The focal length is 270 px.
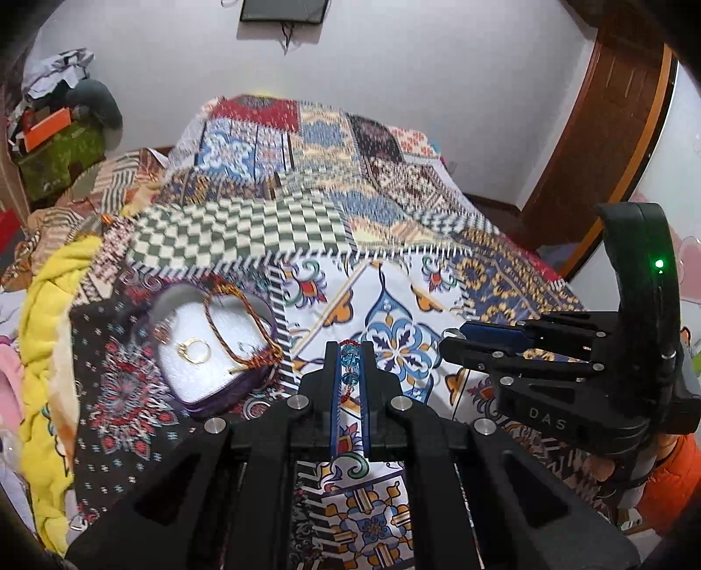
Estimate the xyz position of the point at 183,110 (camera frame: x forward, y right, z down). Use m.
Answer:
(1.013, -0.901, -0.925)

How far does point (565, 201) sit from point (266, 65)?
214.6cm

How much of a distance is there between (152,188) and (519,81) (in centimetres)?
207.2

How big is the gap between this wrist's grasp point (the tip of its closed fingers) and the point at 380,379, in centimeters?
3.8

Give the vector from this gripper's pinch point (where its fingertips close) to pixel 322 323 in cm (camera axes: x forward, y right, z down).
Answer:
(10.2, -2.5, 0.1)

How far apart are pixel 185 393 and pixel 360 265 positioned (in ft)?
0.625

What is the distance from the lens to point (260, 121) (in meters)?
0.557

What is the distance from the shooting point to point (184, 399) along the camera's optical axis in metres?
0.131

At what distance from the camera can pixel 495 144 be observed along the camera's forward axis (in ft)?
5.118

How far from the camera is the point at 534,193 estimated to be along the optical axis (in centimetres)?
176.5

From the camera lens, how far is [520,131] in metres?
1.481

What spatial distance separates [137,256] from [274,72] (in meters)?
1.332

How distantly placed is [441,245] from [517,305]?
0.117 meters

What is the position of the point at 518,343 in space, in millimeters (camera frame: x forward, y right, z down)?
(154, 113, 41)

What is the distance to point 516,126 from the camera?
144.8 centimetres

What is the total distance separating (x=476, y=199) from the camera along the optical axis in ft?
6.421

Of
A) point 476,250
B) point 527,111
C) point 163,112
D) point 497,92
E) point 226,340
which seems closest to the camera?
point 226,340

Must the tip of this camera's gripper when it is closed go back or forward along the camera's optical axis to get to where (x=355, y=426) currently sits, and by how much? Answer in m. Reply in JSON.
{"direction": "forward", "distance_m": 0.047}

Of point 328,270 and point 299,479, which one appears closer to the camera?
point 299,479

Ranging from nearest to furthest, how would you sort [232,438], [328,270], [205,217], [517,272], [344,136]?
[232,438] < [328,270] < [205,217] < [517,272] < [344,136]

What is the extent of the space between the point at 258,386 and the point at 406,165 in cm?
66.5

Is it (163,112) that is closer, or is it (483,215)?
(163,112)

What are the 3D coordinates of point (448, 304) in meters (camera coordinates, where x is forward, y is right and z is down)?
(0.276, 0.104, 0.023)

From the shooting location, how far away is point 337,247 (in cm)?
27.3

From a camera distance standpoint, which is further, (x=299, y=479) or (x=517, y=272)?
(x=517, y=272)

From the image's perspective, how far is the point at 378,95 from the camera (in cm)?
122.8

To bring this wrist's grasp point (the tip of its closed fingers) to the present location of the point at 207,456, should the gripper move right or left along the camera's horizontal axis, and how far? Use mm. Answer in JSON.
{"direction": "left", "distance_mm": 38}
